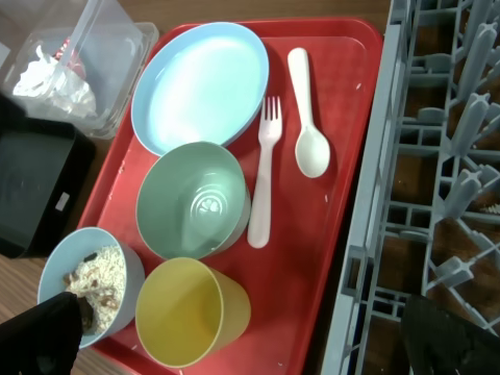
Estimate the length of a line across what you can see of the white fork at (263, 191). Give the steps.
Actual size ≈ 16.5 cm
Edge pixels: (257, 247), (274, 97)
Size in the image = √((274 − 257)² + (247 − 97)²) = 151 px
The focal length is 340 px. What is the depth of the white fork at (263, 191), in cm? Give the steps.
Distance = focal length × actual size / size in the image = 340 × 16.5 / 151 = 37.2 cm
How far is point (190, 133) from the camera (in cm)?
40.9
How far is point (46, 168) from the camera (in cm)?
49.2
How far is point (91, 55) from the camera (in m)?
0.42
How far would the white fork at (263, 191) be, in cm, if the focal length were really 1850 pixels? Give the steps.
Distance = focal length × actual size / size in the image = 1850 × 16.5 / 151 = 202.2 cm
